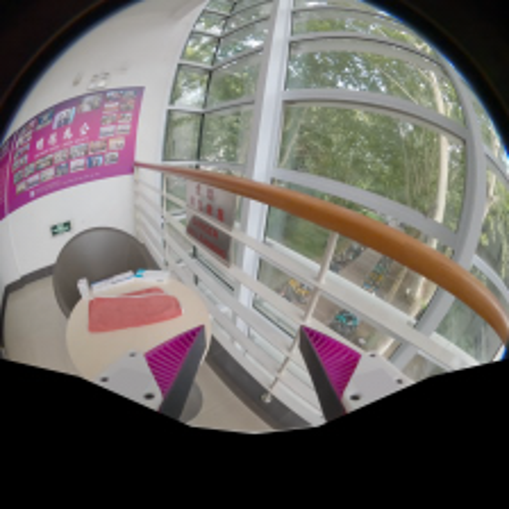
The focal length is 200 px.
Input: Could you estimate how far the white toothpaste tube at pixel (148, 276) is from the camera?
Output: Roughly 79.3 centimetres from the viewpoint.
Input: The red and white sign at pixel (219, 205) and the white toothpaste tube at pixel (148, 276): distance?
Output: 44.0 centimetres or so.
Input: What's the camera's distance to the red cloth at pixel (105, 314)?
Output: 53.9 centimetres.
